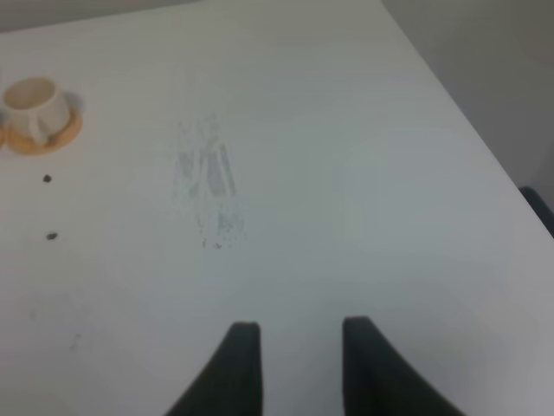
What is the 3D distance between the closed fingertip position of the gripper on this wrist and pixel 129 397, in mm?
274

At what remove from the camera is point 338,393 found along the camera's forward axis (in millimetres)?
354

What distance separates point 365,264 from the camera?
42.1cm

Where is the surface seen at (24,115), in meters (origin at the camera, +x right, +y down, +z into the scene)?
(-0.229, -0.087, 0.480)

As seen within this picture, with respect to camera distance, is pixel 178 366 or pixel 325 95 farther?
pixel 325 95

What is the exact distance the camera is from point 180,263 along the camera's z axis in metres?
0.426

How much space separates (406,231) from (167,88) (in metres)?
0.304

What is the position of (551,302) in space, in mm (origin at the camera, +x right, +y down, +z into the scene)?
(207, 68, 395)

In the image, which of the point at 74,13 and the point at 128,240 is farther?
the point at 74,13

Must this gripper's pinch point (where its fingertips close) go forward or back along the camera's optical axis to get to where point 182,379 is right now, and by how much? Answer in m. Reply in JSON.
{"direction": "forward", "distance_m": 0.244}

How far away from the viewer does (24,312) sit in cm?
39.9

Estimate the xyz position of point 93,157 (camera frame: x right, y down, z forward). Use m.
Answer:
(-0.176, -0.052, 0.507)

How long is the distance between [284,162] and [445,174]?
149 mm

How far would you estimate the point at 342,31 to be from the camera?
0.637m

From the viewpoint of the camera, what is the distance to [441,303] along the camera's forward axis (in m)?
0.397

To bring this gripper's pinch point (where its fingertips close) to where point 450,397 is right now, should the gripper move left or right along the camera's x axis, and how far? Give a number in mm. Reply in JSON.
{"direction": "right", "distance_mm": 113}

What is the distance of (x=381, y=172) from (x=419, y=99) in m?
0.118

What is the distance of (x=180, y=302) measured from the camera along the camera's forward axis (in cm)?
40.3

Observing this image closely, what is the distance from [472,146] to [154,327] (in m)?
0.336

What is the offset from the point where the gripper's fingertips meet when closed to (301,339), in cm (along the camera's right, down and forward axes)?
(1.4, 6.2, 26.1)

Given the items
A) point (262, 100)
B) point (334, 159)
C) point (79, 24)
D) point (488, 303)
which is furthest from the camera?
point (79, 24)

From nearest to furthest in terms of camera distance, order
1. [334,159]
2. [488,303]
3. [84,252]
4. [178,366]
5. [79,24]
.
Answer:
[178,366] → [488,303] → [84,252] → [334,159] → [79,24]

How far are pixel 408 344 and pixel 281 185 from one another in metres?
0.180

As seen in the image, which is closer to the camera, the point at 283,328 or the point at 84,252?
the point at 283,328

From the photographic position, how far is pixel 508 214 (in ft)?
1.474

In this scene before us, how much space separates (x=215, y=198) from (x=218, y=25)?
0.286 metres

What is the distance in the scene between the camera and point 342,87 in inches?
22.36
